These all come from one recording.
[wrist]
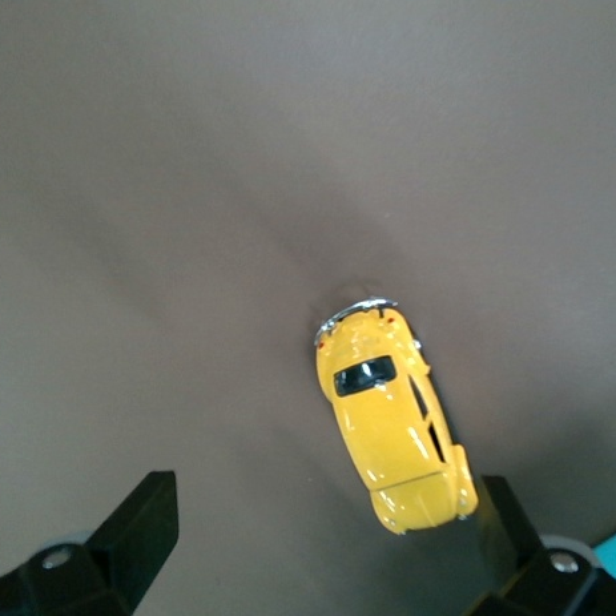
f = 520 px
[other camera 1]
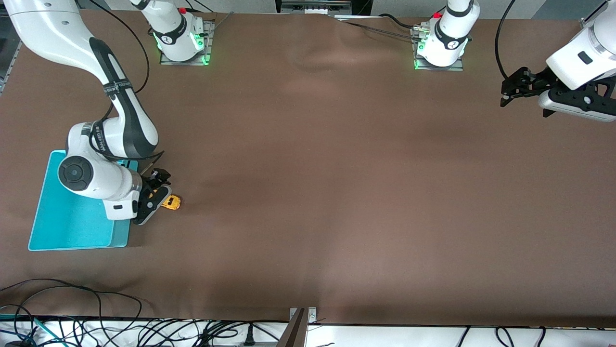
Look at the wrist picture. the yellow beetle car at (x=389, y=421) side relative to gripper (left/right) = right
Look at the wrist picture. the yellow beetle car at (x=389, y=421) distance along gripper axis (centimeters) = 5
